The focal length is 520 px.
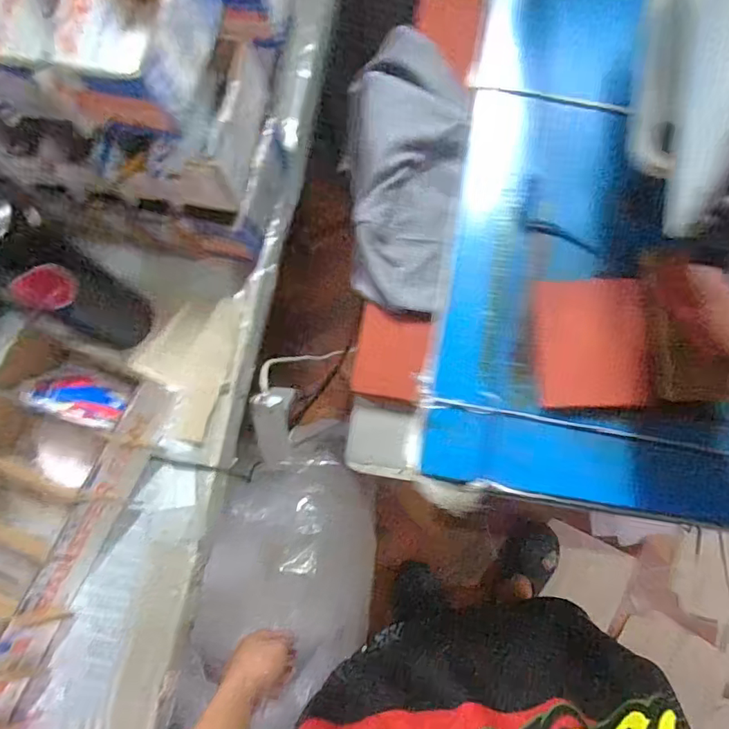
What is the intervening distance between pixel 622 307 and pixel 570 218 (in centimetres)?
7.7

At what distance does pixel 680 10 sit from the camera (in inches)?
13.32

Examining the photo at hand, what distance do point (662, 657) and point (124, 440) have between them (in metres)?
1.27

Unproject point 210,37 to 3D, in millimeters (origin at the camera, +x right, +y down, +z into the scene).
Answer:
(-148, -323, 596)

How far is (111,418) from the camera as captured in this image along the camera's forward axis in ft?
2.02

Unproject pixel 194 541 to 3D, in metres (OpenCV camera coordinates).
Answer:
(-0.194, 0.211, 0.620)

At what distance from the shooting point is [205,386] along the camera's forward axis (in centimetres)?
68.0

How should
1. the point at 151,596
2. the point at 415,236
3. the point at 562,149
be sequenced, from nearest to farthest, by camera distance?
the point at 562,149 < the point at 415,236 < the point at 151,596

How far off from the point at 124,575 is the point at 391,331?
42.2cm

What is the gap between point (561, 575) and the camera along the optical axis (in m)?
1.24

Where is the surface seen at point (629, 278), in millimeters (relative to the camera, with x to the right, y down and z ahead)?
(192, -61, 365)

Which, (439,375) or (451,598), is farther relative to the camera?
(451,598)

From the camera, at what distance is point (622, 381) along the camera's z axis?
344 mm

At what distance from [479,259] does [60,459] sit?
51.9 cm

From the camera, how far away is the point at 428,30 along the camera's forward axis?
588 millimetres

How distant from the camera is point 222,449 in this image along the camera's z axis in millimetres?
659

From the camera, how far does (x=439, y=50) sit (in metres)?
0.57

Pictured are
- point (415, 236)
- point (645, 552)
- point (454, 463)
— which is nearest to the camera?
point (454, 463)

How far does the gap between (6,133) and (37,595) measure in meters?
0.48

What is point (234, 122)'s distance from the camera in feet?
1.98

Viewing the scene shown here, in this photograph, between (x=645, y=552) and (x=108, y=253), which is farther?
(x=645, y=552)

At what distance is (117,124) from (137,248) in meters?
0.16

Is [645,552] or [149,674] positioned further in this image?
[645,552]
